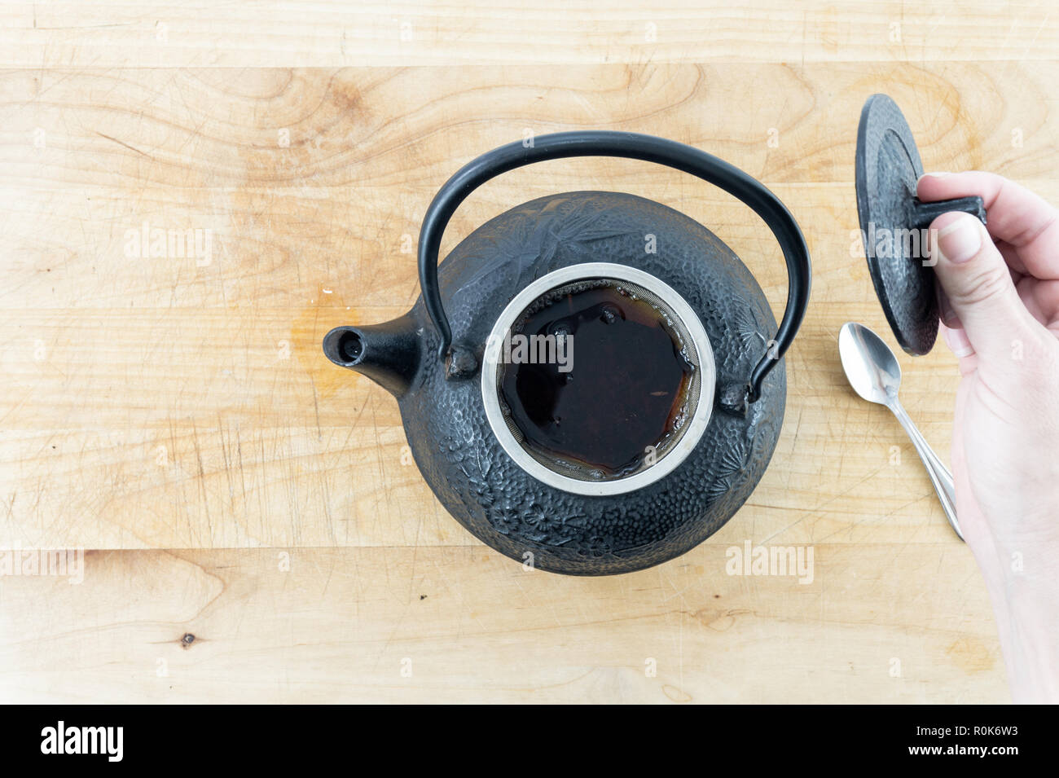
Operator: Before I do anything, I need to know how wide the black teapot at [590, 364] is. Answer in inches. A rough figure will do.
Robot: 7 in
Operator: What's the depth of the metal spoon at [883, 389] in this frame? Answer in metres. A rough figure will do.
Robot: It's about 0.46 m away.
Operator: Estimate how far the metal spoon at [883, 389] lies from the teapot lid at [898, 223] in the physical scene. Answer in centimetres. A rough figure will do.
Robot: Somewhere around 14 cm.
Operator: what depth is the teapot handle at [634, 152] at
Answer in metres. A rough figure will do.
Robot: Approximately 0.29 m.
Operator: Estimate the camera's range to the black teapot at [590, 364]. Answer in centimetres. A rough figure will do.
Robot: Around 34 cm.
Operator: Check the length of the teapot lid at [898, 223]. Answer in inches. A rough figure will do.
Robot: Probably 4 in.
